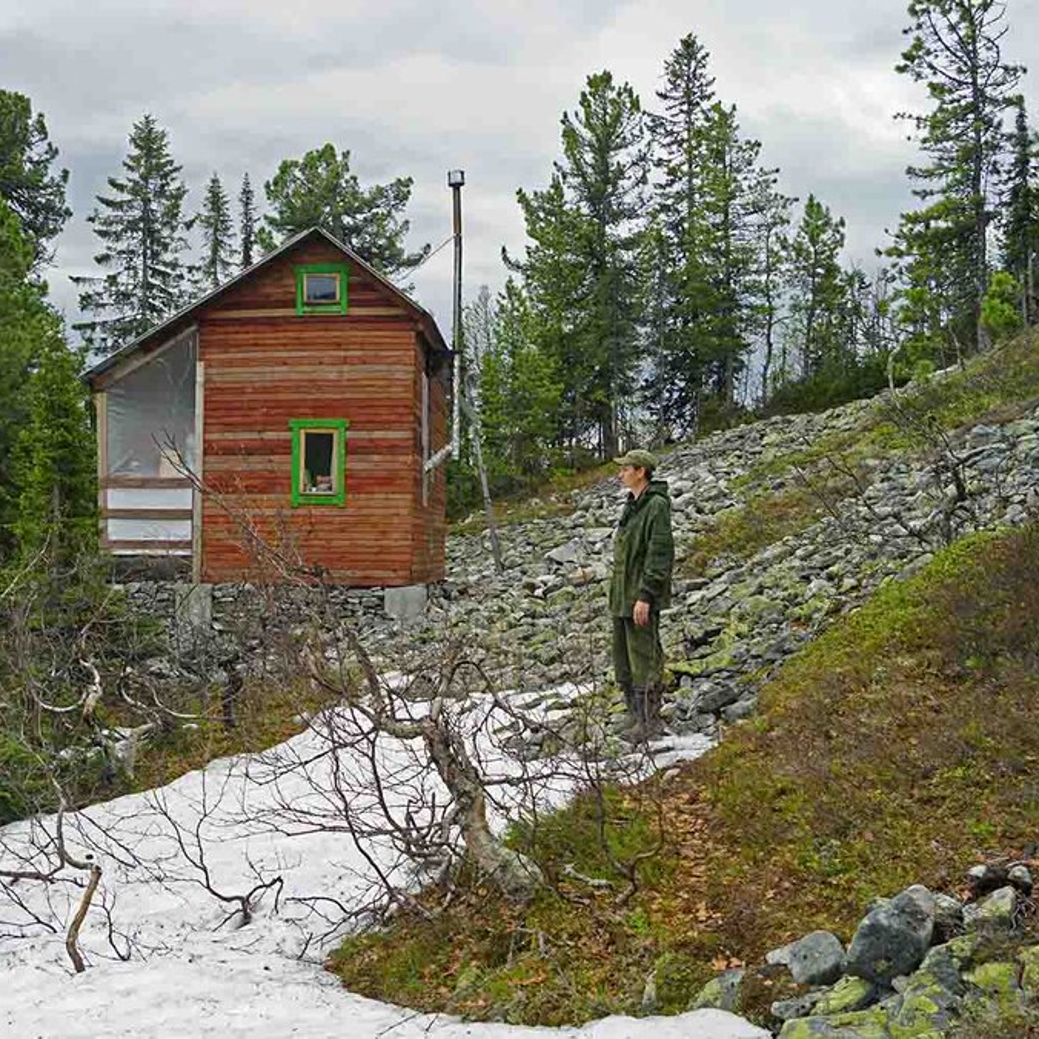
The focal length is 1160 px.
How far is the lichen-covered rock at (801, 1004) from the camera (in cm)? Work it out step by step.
Opposite edges: (770, 1010), (825, 996)
Real size ~ 23.7 cm
Size in the image = sqrt((825 - 770)**2 + (1010 - 996)**2) = 57 px
Depth = focal length * real size / size in the image = 1160 * 23.7 / 57 = 482.3 cm
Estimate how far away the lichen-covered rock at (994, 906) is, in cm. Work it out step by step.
Opposite edges: (965, 925), (1020, 895)
Real size ~ 25.6 cm
Size in the image = sqrt((1020 - 965)**2 + (925 - 895)**2) = 63 px
Depth = focal length * real size / size in the image = 1160 * 25.6 / 63 = 471.4 cm
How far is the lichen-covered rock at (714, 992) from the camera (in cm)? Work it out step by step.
Opposite edges: (690, 1003), (740, 1002)
Real size ~ 22.2 cm
Size in the image = sqrt((740 - 690)**2 + (1003 - 1002)**2) = 50 px
Depth = focal length * real size / size in the image = 1160 * 22.2 / 50 = 515.0 cm
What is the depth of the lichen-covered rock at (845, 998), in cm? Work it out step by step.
Opposite edges: (812, 1009), (880, 995)
Real size ~ 28.0 cm
Size in the image = sqrt((880 - 812)**2 + (1009 - 995)**2) = 69 px
Depth = focal length * real size / size in the image = 1160 * 28.0 / 69 = 470.7 cm
